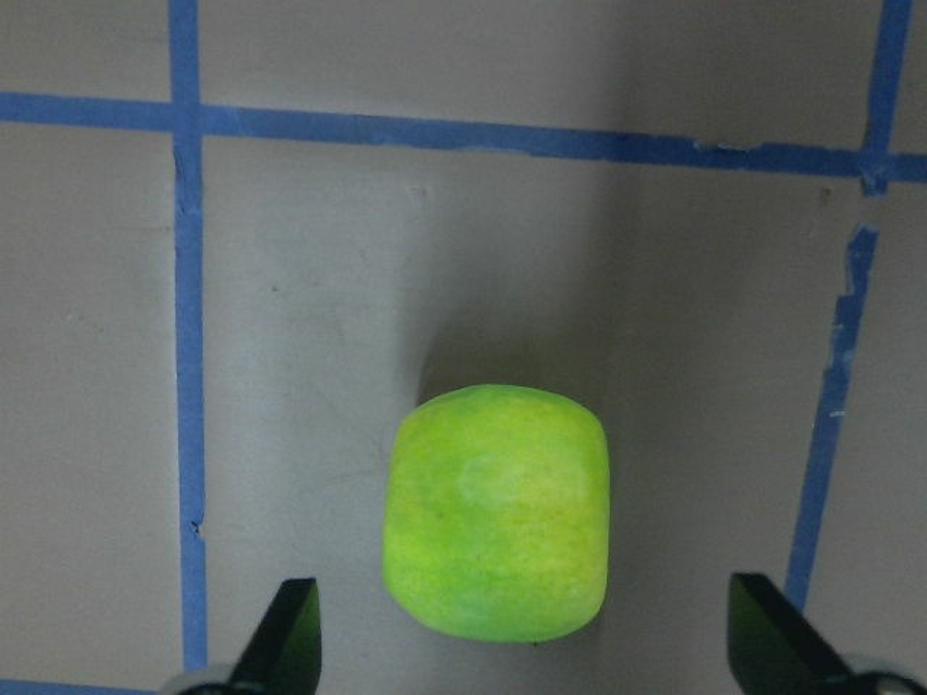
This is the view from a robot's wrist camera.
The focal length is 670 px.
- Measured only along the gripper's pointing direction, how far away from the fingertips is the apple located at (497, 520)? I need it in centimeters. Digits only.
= 2.4
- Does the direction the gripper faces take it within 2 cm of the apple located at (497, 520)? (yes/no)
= yes
